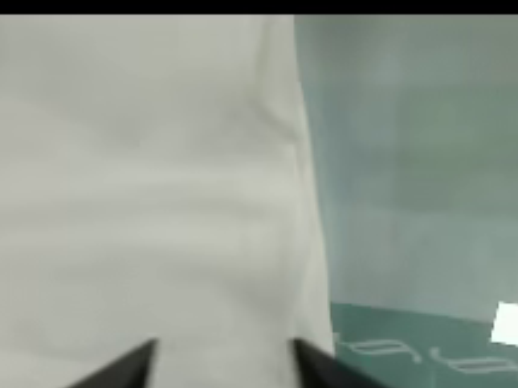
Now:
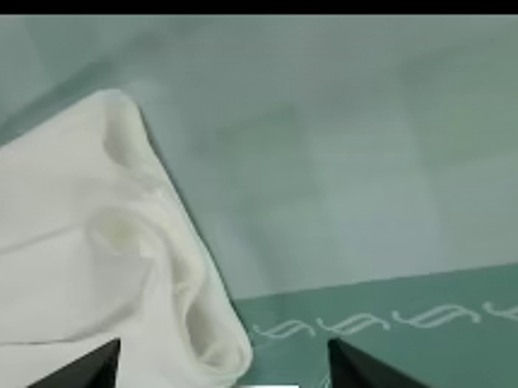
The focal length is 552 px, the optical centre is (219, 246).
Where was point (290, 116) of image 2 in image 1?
[489, 112]
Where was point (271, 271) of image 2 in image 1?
[357, 279]
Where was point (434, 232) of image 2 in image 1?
out of view
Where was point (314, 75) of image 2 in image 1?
out of view
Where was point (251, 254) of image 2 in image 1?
[339, 255]
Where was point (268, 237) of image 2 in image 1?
[374, 243]
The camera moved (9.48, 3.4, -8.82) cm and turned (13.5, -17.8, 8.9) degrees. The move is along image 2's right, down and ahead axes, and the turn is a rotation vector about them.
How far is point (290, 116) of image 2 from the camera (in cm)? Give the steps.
Same point in image 1: (489, 112)
Lens distortion: small
With the camera's turn undone = (489, 112) rotated by (-13.5, 17.8, -8.9) degrees = (709, 168)
Disparity in x = 709 - 290 = 419 px
Pixels from centre = 709 - 219 = 490 px
Depth = (focal length * move right - pixels from centre * move ahead) / disparity = (552 * 9.48 - 490 * (-8.82)) / 419 = (5232.96 - (-4321.8)) / 419 = 9554.76 / 419 = 22.8 cm
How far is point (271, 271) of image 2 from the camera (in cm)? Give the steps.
Same point in image 1: (357, 279)
Lens distortion: small
With the camera's turn undone = (357, 279) rotated by (-13.5, 17.8, -8.9) degrees = (588, 388)
Disparity in x = 588 - 271 = 317 px
Pixels from centre = 588 - 219 = 369 px
Depth = (focal length * move right - pixels from centre * move ahead) / disparity = (552 * 9.48 - 369 * (-8.82)) / 317 = (5232.96 - (-3254.58)) / 317 = 8487.54 / 317 = 26.8 cm
